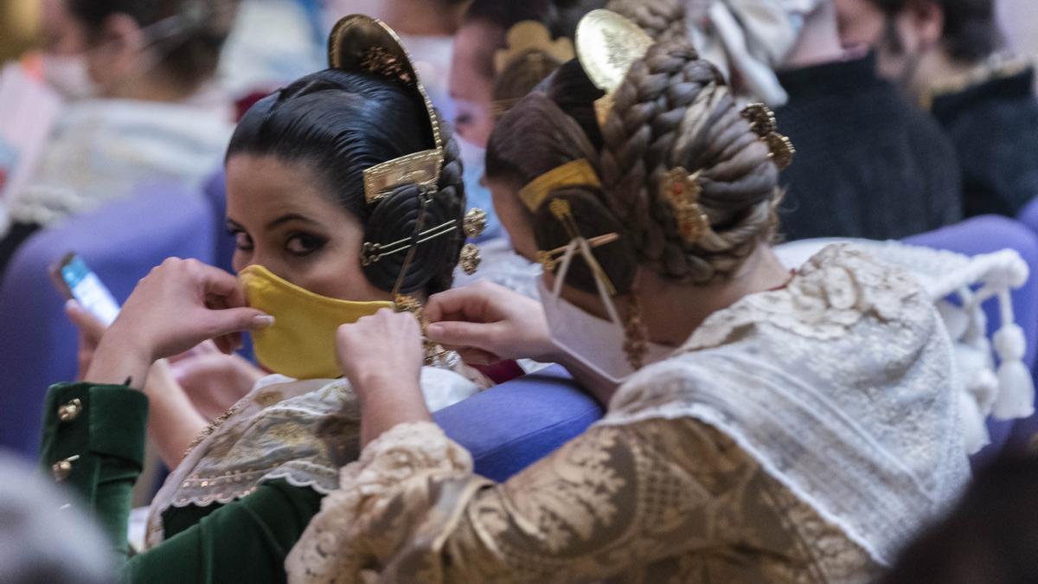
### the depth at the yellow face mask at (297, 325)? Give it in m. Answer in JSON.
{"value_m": 1.898}

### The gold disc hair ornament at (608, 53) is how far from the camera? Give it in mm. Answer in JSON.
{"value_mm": 1770}

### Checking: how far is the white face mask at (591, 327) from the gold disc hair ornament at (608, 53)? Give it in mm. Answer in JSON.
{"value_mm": 254}

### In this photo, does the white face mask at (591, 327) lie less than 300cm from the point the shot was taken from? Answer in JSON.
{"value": true}

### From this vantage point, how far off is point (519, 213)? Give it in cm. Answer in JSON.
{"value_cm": 181.8}

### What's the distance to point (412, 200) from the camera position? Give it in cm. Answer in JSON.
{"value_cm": 191.5}

